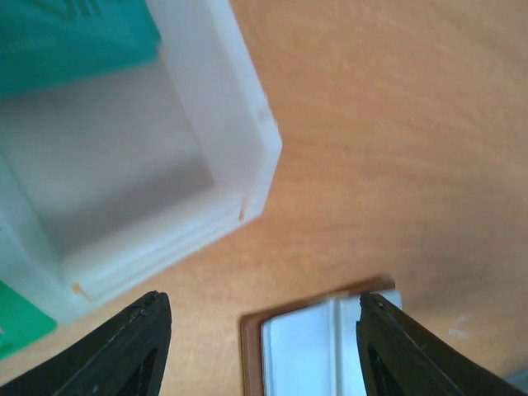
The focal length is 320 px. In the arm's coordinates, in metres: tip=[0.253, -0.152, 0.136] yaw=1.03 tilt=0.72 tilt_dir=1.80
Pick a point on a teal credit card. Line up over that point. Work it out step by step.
Teal credit card: pixel (55, 41)
Going straight down, the gripper lands at: (174, 261)
Error right in the picture ≈ -0.056 m
Error up in the picture ≈ 0.111 m
Picture right, in the arm's axes = (cos(yaw), sin(yaw)) = (cos(1.03), sin(1.03)) = (0.515, 0.857)
Picture up, in the arm's axes = (-sin(yaw), cos(yaw)) = (-0.857, 0.515)
Move = error right × picture right + error up × picture up = -0.056 × (0.515, 0.857) + 0.111 × (-0.857, 0.515) = (-0.124, 0.009) m
Goal = tip + move = (0.253, -0.152) + (-0.124, 0.009) = (0.129, -0.143) m
Distance to move = √((-0.124)² + 0.009²) = 0.124 m
Already lined up (within 0.02 m)? 0.124 ≥ 0.02, so no
